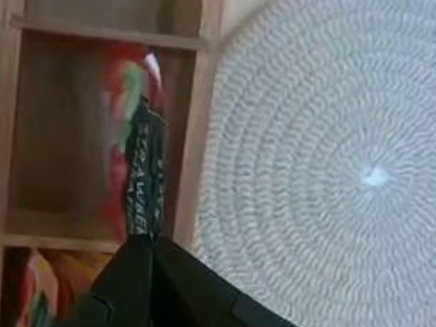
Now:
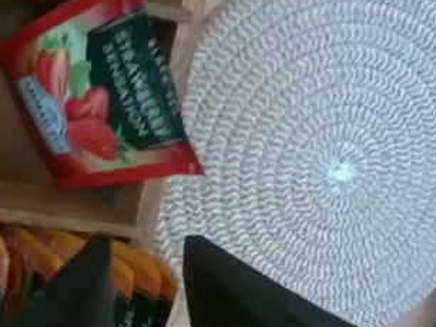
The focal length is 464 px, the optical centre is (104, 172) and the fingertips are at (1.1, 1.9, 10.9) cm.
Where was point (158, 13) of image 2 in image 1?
[178, 44]
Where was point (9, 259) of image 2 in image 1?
[57, 283]
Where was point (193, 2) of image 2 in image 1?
[209, 30]
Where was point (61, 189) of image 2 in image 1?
[100, 215]
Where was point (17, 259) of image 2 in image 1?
[65, 283]
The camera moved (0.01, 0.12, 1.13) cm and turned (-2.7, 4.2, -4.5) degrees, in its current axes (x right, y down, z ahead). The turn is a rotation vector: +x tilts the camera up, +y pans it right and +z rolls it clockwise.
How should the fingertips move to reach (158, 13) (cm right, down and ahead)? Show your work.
Same point in image 1: (178, 44)
Lens distortion: small, but the point shifts too little to triangulate reliably
Depth ≈ 15.7 cm
Right of the camera = (x − centre x) × depth / focal length = (158 − 104) × 15.7 / 464 = 1.8 cm
Down from the camera = (y − centre y) × depth / focal length = (13 − 172) × 15.7 / 464 = -5.4 cm
From the fingertips = (right, down, depth) − fingertips = (1.8, -5.4, 15.7) − (1.1, 1.9, 10.9) = (0.7, -7.3, 4.8) cm
Between the fingers? no
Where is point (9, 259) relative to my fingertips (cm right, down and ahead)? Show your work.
Same point in image 1: (57, 283)
Lens distortion: small
Corrected for the turn = (57, 283) rotated by (2.7, -4.2, 4.5) degrees = (15, 256)
Shift in x = 15 − 9 = 6 px, too small to triangulate
Depth ≈ 15.4 cm
Right of the camera = (x − centre x) × depth / focal length = (9 − 104) × 15.4 / 464 = -3.2 cm
Down from the camera = (y − centre y) × depth / focal length = (259 − 172) × 15.4 / 464 = 2.9 cm
From the fingertips = (right, down, depth) − fingertips = (-3.2, 2.9, 15.4) − (1.1, 1.9, 10.9) = (-4.3, 1.0, 4.5) cm
Between the fingers? no
